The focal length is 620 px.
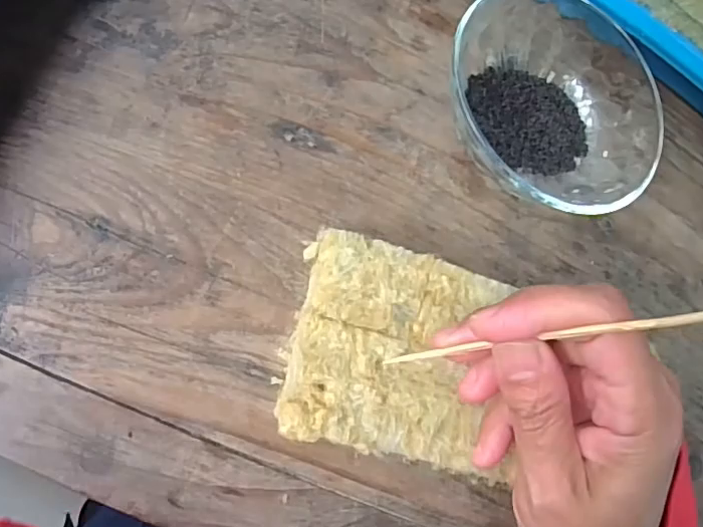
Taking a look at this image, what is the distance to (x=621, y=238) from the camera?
0.27m

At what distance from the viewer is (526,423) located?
17.2 centimetres

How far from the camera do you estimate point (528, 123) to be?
0.822 feet

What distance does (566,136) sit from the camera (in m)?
0.25

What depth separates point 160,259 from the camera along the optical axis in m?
0.22

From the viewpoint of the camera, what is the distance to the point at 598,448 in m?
0.17

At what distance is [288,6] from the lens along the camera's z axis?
243 mm

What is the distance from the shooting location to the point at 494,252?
25.1 centimetres

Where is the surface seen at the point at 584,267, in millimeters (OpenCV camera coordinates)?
(103, -2, 260)

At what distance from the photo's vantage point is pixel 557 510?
169mm

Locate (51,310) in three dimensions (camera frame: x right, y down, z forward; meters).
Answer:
(-0.109, 0.014, 0.207)

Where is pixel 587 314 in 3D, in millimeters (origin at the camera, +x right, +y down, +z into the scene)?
(65, 11, 161)
